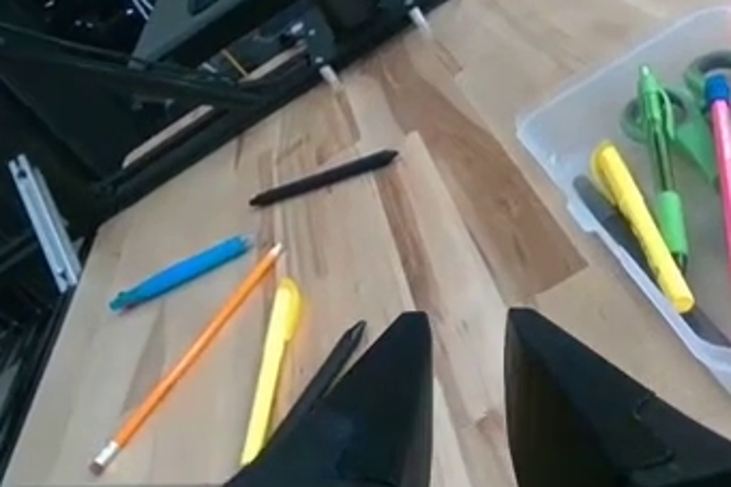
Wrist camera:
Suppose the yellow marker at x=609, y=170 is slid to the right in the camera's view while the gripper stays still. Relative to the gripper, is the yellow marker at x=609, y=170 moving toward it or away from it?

Away from it.

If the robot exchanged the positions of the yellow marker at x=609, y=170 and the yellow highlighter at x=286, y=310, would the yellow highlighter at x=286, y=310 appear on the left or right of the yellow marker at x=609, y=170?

Right.

